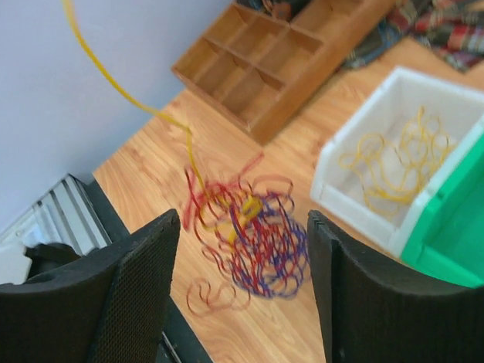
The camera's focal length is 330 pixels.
Is the white bin at (465, 107) small enough across to fit a 0.06 m opening? (Y/N) -> N
Length of the white bin at (465, 107) (metres)? A rough figure will do. Leave out the unit. -> 0.19
Could you work out the distance between the wooden divider tray at (258, 62) and the white bin at (465, 107) (metres)? A rough figure will do. Leave out the unit. -> 0.30
